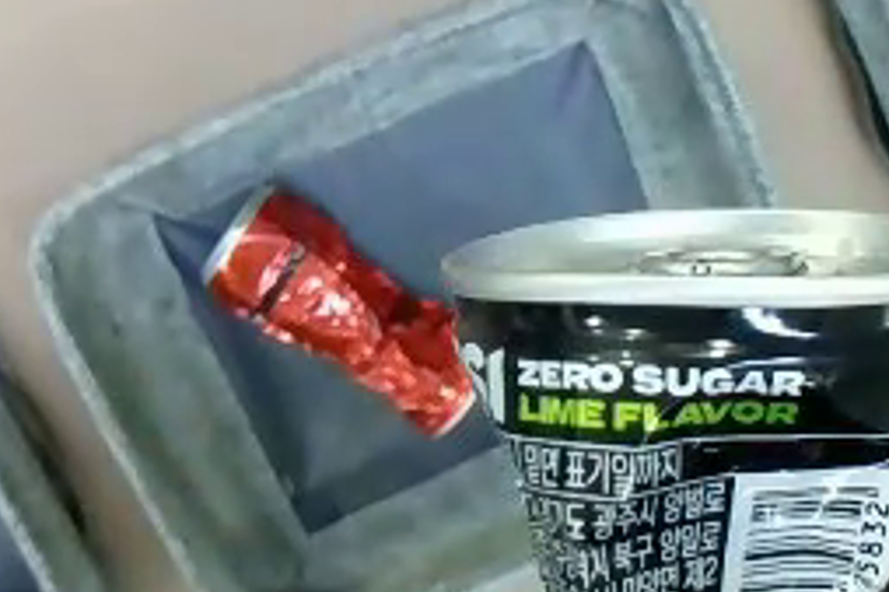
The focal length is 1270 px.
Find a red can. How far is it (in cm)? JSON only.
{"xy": [285, 267], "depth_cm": 50.6}
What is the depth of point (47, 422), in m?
0.55
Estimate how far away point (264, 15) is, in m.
0.52
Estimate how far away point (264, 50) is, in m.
0.53
